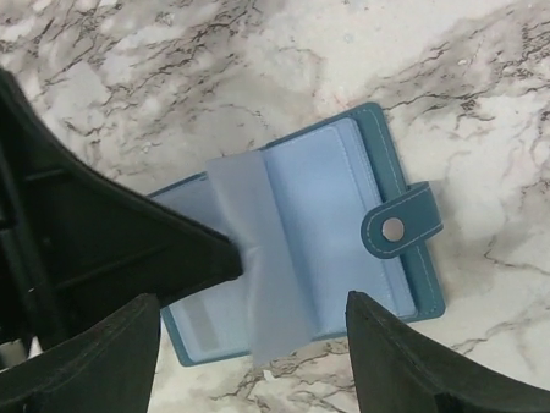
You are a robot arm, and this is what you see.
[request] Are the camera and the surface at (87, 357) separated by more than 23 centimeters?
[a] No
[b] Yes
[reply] [a]
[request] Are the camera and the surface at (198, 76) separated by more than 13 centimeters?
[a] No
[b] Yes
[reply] [b]
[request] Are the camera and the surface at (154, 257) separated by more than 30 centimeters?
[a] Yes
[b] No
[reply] [b]
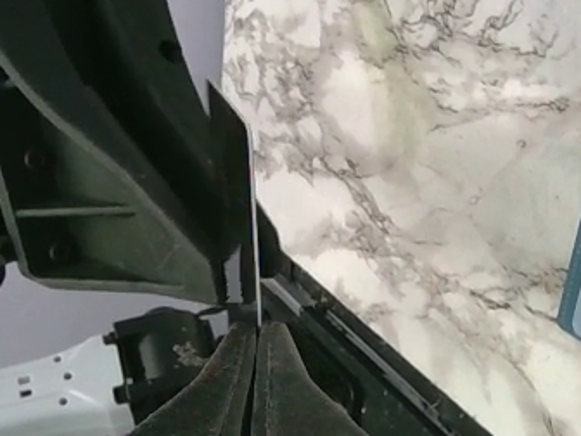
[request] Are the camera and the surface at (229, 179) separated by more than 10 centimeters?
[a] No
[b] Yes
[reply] [b]
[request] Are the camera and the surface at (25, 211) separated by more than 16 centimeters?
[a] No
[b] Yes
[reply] [b]
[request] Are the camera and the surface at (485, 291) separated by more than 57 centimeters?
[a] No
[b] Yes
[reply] [a]
